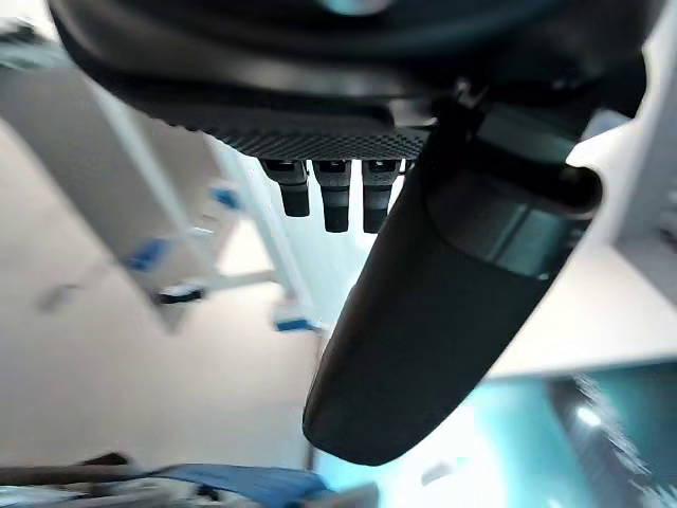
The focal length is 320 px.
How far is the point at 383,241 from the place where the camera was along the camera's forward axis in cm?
6.9

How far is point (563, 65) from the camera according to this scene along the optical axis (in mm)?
47

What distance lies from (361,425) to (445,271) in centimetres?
4.8

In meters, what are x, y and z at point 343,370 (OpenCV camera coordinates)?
(-0.003, 0.025, 0.078)

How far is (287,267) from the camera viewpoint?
0.723 meters

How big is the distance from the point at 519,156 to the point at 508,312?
2.8 centimetres

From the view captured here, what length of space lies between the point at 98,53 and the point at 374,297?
2.42 inches

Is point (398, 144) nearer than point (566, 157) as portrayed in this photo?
No

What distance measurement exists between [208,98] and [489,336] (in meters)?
0.066

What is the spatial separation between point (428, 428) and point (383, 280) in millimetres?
40

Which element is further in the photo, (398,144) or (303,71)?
(398,144)

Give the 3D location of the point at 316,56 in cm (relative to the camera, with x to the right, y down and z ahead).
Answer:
(-0.6, -3.1, 4.7)

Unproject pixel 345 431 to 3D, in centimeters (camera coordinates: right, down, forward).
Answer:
(-0.3, 4.3, 8.4)

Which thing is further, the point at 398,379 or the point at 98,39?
the point at 398,379

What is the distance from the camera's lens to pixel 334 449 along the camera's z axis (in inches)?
3.50

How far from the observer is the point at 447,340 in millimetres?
67

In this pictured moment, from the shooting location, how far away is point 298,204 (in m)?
0.159

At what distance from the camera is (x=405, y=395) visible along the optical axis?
7.6 cm

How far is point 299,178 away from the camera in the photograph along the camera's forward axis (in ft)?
0.444

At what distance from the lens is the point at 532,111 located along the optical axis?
50 millimetres
